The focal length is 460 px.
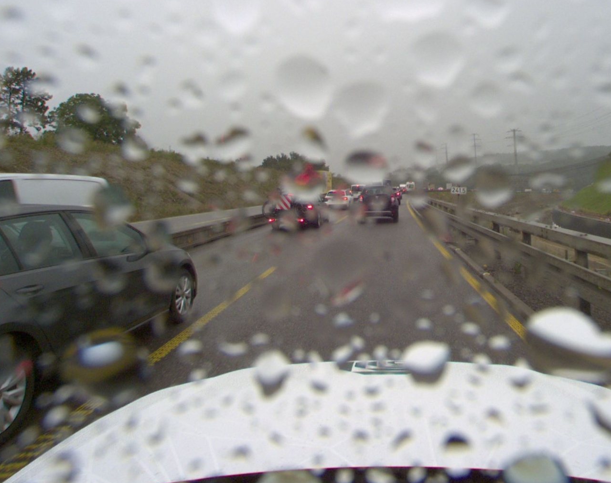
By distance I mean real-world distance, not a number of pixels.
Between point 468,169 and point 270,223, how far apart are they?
7.07 meters

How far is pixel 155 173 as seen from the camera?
162 feet

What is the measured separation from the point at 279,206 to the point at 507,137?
26.6ft

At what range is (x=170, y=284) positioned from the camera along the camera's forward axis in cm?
544

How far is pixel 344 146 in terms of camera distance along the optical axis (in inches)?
631

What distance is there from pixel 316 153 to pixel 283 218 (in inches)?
99.0

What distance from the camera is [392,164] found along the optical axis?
1859cm

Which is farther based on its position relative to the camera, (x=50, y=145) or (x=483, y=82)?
(x=50, y=145)

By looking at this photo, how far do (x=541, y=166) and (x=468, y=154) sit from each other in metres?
2.38

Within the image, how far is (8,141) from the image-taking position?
3683cm

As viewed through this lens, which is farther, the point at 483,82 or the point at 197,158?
the point at 197,158

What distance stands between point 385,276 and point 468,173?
8906 millimetres

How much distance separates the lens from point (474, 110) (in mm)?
14604

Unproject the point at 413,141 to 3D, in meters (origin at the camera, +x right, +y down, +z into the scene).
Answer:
(3.82, -3.40, 15.45)

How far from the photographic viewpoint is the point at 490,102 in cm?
1444

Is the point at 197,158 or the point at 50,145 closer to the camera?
the point at 50,145

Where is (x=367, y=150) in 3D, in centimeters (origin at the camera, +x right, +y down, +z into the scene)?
(264, -368, 1862)

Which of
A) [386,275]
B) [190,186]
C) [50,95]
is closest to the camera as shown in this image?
[386,275]

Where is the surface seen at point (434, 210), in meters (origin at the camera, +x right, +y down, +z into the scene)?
(4.52, -1.03, 15.59)

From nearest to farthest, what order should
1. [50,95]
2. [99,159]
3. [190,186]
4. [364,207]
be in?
[364,207]
[99,159]
[190,186]
[50,95]

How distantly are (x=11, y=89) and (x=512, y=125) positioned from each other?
64616 millimetres

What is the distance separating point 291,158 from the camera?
638 inches

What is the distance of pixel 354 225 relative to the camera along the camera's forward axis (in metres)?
18.6
